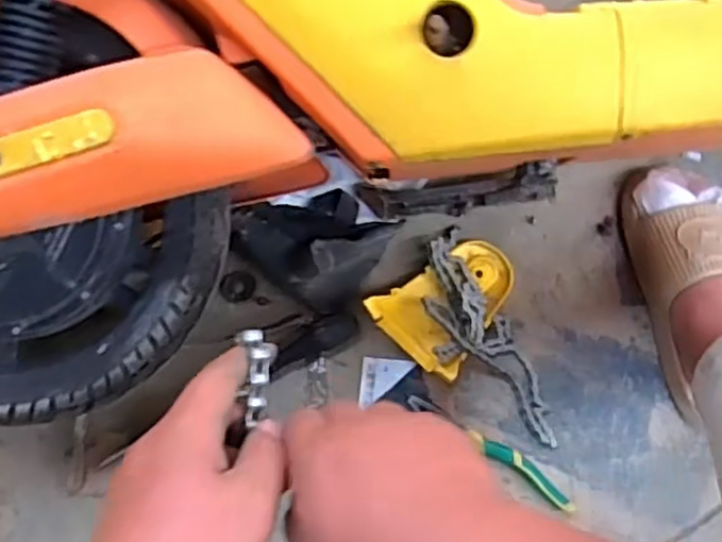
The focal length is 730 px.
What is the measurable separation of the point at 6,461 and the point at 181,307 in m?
0.29

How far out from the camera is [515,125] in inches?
22.64

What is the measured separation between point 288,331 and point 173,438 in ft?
1.47

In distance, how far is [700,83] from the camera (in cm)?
55.1

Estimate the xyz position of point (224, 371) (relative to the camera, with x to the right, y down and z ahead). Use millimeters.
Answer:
(-65, 50, 367)

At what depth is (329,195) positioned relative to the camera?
2.603ft

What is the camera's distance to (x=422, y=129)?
1.901 feet

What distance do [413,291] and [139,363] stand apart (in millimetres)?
276

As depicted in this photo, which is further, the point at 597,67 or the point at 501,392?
the point at 501,392

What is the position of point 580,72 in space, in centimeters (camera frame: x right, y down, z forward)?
(17.0, -15.2, 55.4)

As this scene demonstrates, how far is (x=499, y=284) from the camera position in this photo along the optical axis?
777 millimetres

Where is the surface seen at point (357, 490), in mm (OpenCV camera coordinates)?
(-1, 92, 302)

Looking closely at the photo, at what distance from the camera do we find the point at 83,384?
0.68 meters

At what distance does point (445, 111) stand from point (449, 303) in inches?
9.91

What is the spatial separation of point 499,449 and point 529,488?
5.1 cm

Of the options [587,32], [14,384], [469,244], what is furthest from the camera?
[469,244]

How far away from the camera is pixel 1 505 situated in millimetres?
779

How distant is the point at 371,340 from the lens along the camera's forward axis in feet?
2.60

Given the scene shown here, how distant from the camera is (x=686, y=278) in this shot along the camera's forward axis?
2.276 ft

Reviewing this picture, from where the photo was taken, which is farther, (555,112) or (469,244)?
(469,244)

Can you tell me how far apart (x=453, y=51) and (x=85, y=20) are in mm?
291

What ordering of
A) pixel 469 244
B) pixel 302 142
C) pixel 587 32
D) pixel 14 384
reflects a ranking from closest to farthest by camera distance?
pixel 587 32, pixel 302 142, pixel 14 384, pixel 469 244

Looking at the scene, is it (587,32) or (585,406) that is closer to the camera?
(587,32)
